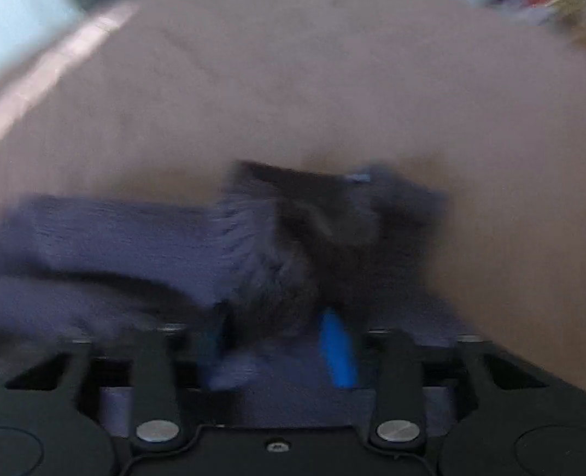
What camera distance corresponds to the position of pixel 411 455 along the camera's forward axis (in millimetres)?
53

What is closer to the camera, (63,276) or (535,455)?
(535,455)

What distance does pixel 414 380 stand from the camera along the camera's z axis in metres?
0.073

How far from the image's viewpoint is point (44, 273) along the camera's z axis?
15.8 cm

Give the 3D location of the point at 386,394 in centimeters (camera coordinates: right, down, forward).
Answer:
(1.7, 2.8, 6.9)

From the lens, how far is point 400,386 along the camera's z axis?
71mm

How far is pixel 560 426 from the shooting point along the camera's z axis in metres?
0.052

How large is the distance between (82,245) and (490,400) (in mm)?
155

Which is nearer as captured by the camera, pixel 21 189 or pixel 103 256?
pixel 103 256

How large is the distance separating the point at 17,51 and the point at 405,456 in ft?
2.832

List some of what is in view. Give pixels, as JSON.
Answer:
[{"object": "brown cover", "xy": [337, 72]}, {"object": "sweater", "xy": [294, 246]}]

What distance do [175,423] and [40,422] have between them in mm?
23

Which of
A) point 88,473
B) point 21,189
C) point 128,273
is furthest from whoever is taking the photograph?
point 21,189

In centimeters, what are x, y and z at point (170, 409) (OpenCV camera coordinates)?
(-2.0, 2.9, 6.2)

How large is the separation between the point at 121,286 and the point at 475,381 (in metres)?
0.132

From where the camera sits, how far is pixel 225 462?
0.169 feet

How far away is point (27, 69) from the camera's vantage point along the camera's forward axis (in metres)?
0.433

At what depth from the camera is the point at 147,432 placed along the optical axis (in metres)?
0.055
